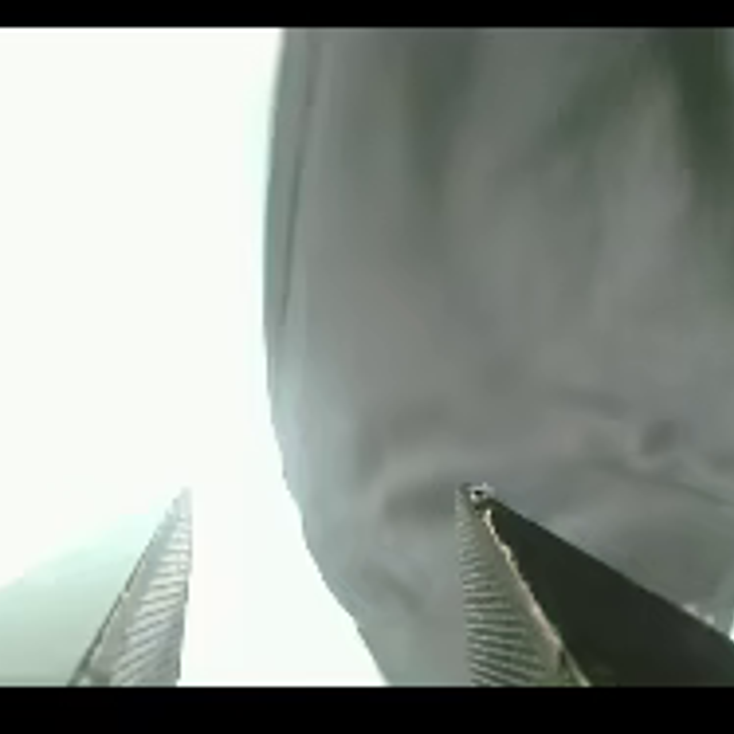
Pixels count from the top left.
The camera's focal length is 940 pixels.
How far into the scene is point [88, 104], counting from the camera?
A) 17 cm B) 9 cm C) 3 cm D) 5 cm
A) 17 cm
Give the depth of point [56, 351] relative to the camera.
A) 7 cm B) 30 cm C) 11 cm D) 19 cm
D) 19 cm
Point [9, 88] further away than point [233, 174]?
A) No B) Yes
A) No
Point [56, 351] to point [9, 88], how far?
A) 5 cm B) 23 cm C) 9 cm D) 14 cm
A) 5 cm
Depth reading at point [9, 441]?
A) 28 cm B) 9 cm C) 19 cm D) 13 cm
C) 19 cm
